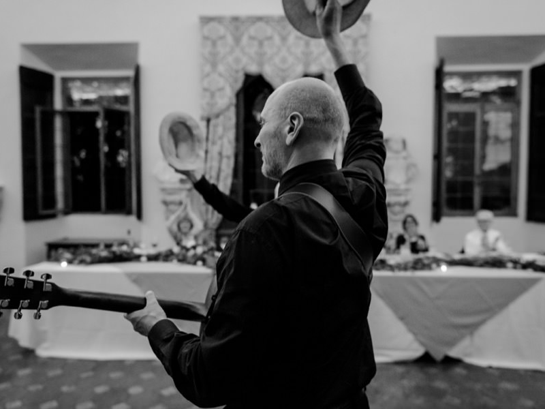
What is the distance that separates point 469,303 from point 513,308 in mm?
348

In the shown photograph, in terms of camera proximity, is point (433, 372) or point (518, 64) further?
point (518, 64)

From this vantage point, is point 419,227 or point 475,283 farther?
point 419,227

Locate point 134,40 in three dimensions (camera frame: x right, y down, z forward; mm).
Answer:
(-1949, -2315, 6668)

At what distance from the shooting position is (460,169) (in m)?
7.49

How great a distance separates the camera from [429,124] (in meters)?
6.58

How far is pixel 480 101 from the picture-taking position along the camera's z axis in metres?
7.39

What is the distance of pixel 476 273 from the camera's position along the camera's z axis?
12.6ft

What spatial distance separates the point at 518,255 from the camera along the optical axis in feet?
13.7

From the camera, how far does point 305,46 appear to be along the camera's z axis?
6.40 meters

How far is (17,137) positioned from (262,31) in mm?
3804

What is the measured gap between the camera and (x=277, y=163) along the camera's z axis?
3.64 ft

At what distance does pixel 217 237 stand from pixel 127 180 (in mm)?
1687

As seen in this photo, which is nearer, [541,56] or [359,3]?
[359,3]

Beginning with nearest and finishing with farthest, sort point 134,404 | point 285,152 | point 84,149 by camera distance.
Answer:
point 285,152 → point 134,404 → point 84,149

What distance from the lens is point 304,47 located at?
6.41m

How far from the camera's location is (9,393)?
10.8 ft

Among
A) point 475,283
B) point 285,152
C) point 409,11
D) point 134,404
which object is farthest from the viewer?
point 409,11

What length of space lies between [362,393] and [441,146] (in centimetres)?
571

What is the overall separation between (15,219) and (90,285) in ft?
11.9

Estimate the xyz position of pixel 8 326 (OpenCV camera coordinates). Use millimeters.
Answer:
(-2751, 1267, 4926)

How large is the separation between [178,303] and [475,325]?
3.10 m

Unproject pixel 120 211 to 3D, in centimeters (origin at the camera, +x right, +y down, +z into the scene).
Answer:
(-247, 12, 770)
